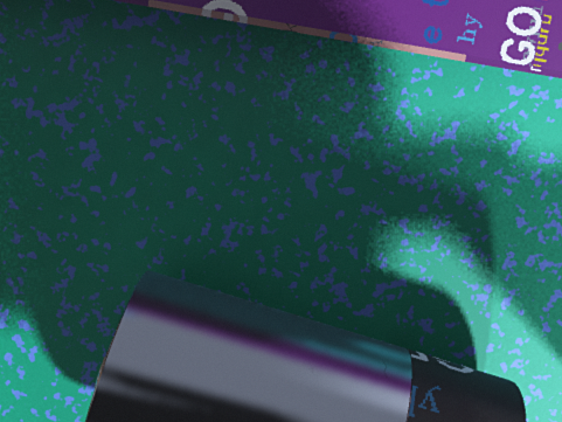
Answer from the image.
### Looking at this photo, what's the depth of the battery seen at (285, 403)? A rough figure will do.
12 cm

### Say the depth of the surface at (561, 421). A rough figure will do.
15 cm

### need distance the battery seen at (285, 403) to the surface at (130, 221)
A rough figure will do.
4 cm

### How far is it from the surface at (561, 421) over to the surface at (282, 361)? A rough figure will do.
6 cm

### Estimate the distance that separates the surface at (393, 156) and the surface at (125, 115). A rough figure will do.
4 cm

